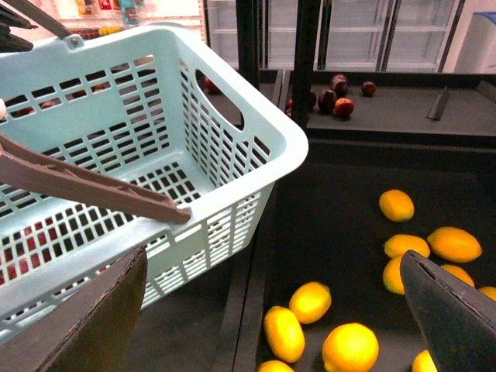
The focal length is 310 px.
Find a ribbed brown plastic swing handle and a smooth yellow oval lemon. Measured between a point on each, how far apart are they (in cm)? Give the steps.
Ribbed brown plastic swing handle: pixel (29, 170), depth ≈ 13.6 cm
Smooth yellow oval lemon: pixel (311, 300), depth ≈ 49.8 cm
Difference in the image plane ≈ 27.3 cm
Depth difference = 49.8 - 13.6 = 36.2 cm
Distance = sqrt(difference in the image plane^2 + depth difference^2) = sqrt(27.3^2 + 36.2^2) = 45.3 cm
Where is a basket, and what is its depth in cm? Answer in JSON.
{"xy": [149, 131], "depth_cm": 44.4}
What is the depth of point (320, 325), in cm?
50.5
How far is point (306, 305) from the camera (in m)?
0.491
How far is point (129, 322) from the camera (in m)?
0.088
